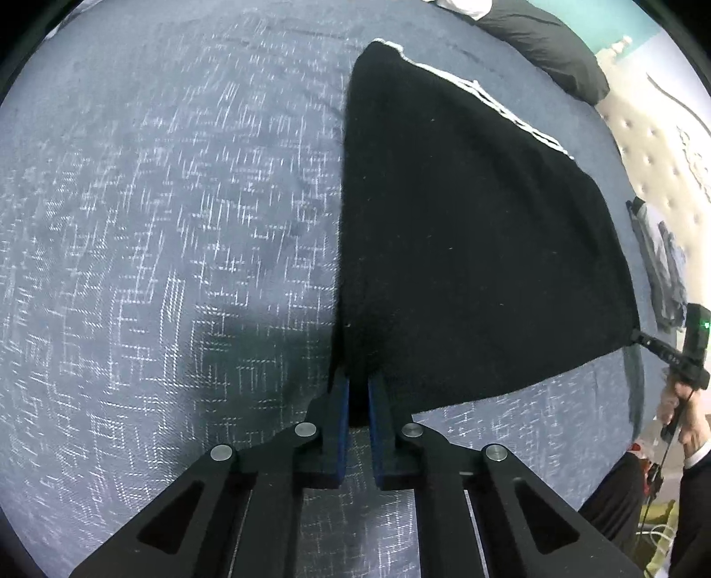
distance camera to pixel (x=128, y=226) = 0.10 m
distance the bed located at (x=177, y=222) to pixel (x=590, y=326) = 0.32 m
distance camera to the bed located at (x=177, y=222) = 0.12 m
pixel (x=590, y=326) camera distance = 0.18 m
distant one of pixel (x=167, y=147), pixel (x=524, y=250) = Pixel (x=524, y=250)
